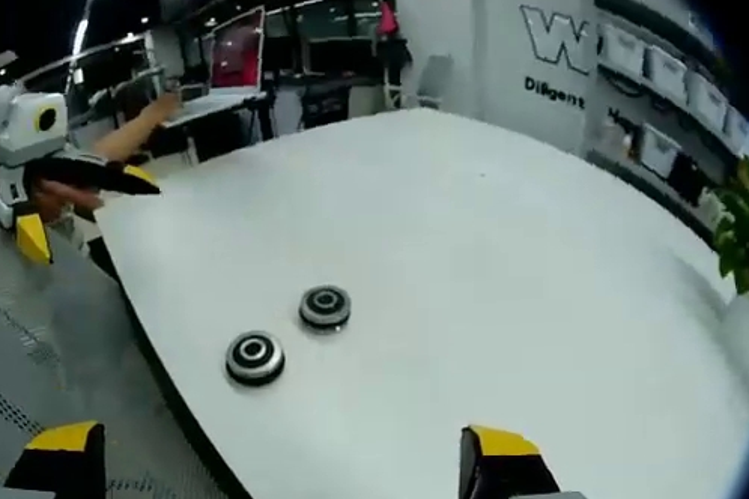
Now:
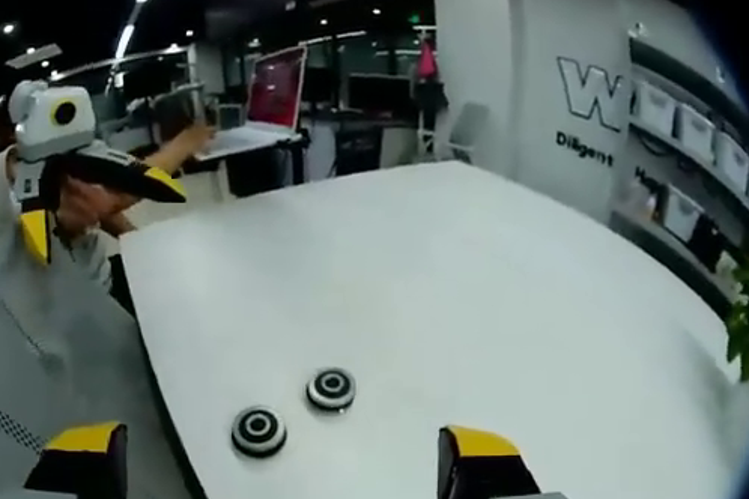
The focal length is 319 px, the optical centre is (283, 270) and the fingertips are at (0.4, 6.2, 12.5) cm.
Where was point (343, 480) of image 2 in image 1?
[350, 400]
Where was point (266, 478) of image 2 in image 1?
[266, 407]
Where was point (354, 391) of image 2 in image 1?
[349, 307]
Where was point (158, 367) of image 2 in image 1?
[143, 315]
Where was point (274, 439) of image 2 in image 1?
[271, 363]
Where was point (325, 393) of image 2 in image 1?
[319, 310]
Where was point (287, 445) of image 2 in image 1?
[284, 369]
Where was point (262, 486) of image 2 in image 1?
[262, 416]
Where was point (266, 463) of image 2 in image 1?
[264, 390]
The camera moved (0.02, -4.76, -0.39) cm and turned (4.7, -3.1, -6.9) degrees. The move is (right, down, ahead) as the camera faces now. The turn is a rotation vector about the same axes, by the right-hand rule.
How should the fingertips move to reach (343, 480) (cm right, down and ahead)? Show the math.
In image 1: (350, 400)
Lens distortion: too large to triangulate
Estimated depth ~ 20.4 cm
Right of the camera ~ 4.6 cm
Down from the camera ~ 16.1 cm
From the fingertips = (right, down, depth) - fingertips = (4.6, 16.1, 20.4) - (0.4, 6.2, 12.5) = (4.2, 9.9, 7.9) cm
Would closing now pinch that exact spot? no
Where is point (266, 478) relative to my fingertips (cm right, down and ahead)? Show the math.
In image 1: (266, 407)
Lens distortion: too large to triangulate
Estimated depth ~ 20.8 cm
Right of the camera ~ -1.3 cm
Down from the camera ~ 16.0 cm
From the fingertips = (right, down, depth) - fingertips = (-1.3, 16.0, 20.8) - (0.4, 6.2, 12.5) = (-1.7, 9.8, 8.3) cm
Would closing now pinch that exact spot? no
